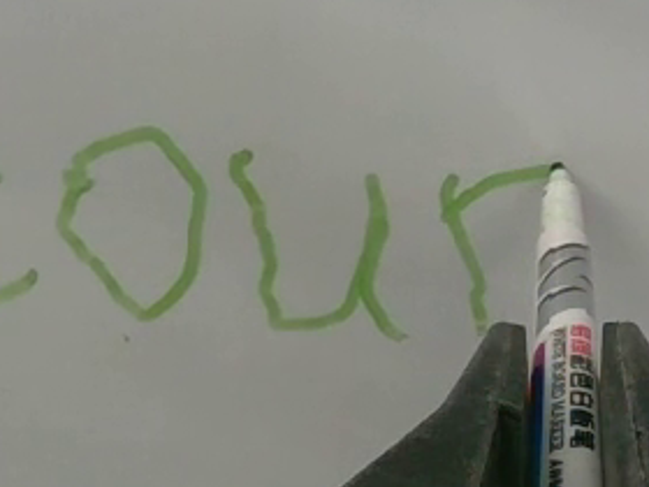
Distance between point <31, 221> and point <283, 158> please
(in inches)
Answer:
2.2 inches
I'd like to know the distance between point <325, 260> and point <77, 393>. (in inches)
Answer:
2.7 inches
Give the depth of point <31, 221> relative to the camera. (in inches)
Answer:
9.2 inches
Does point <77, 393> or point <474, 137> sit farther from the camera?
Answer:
point <77, 393>
